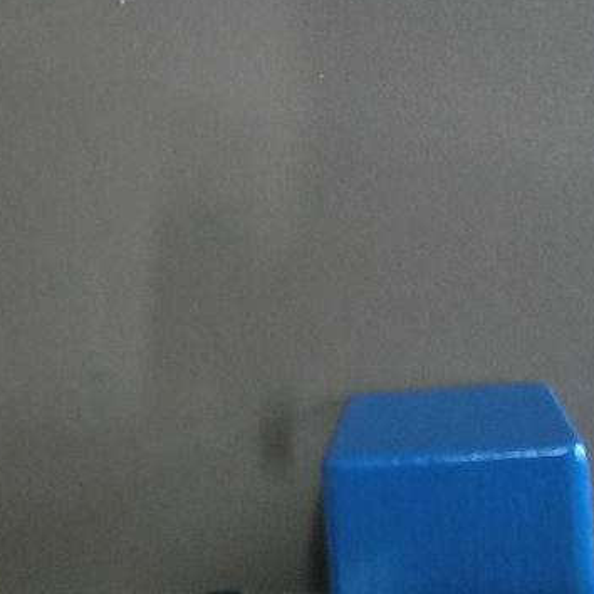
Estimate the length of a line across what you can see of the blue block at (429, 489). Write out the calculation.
Real size: about 4.7 cm
Edge pixels: (326, 489), (589, 489)
Size in the image = 589 - 326 = 263 px
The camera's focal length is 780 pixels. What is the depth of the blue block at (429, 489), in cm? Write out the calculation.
Depth = focal length * real size / size in the image = 780 * 4.7 / 263 = 13.9 cm
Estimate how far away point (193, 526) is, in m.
0.190
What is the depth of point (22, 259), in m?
0.191
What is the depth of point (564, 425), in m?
0.151
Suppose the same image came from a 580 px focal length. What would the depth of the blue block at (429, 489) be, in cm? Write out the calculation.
Depth = focal length * real size / size in the image = 580 * 4.7 / 263 = 10.4 cm
